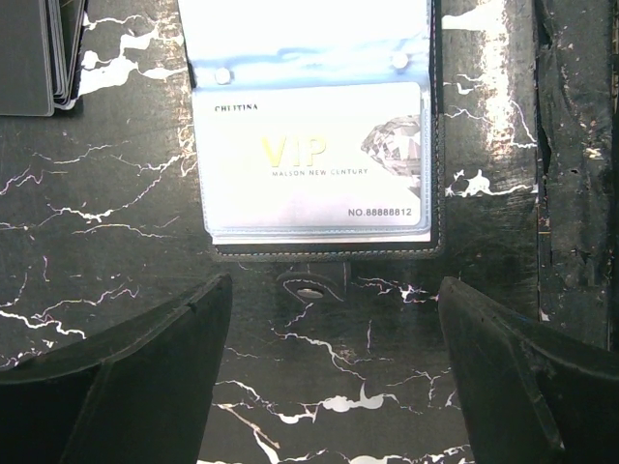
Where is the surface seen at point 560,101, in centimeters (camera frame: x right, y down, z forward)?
(10.2, -5.3, 16.2)

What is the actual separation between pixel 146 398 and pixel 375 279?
0.372ft

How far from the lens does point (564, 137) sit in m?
0.165

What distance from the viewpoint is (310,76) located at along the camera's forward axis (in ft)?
0.530

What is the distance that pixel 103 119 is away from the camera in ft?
0.644

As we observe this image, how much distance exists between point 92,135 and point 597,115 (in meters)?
0.219

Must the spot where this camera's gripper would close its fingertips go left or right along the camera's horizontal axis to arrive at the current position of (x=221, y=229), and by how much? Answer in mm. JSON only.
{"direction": "left", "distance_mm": 46}

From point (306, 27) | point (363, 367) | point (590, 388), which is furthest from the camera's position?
point (363, 367)

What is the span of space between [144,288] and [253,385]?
0.232ft

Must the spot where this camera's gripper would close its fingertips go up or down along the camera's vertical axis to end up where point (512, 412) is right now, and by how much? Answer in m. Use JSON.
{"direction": "down", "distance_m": 0.019}

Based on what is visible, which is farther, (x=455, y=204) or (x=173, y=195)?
(x=173, y=195)

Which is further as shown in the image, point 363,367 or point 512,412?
point 363,367

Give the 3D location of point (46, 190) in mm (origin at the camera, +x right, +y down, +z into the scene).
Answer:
(-126, -20, 210)

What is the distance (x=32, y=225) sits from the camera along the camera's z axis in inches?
8.47

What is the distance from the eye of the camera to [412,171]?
158 mm

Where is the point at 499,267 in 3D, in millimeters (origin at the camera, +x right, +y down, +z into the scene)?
(79, 15, 169)

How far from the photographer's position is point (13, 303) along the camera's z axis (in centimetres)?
22.7

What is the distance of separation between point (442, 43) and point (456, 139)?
0.123 feet

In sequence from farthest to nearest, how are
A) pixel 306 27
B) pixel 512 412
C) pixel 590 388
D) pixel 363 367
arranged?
1. pixel 363 367
2. pixel 306 27
3. pixel 512 412
4. pixel 590 388

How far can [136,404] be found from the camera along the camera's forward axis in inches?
3.29

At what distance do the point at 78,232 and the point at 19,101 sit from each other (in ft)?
0.203

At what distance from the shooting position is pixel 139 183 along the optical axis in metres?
0.198

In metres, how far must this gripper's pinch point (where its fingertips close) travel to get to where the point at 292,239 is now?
0.035

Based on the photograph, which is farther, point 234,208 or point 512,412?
point 234,208

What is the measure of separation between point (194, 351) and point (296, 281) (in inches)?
3.13

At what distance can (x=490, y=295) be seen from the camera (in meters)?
0.171

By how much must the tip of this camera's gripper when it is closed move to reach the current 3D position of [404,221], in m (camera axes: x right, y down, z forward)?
(0.029, -0.023, 0.014)
